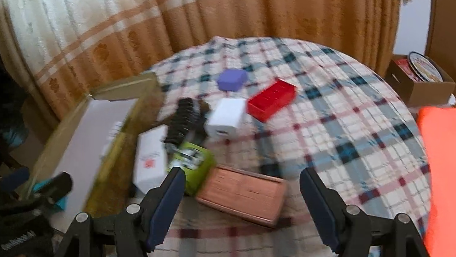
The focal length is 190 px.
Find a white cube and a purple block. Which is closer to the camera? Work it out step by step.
White cube: at (225, 117), depth ≈ 22.5 cm
Purple block: at (232, 80), depth ≈ 29.1 cm
Comparison: 22.5 < 29.1
Closer: white cube
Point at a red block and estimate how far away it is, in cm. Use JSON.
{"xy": [271, 99], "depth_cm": 23.6}
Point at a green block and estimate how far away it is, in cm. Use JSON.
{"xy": [194, 162], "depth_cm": 17.3}
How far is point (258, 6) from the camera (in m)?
0.514
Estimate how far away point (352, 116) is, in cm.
20.5
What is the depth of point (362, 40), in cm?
59.7
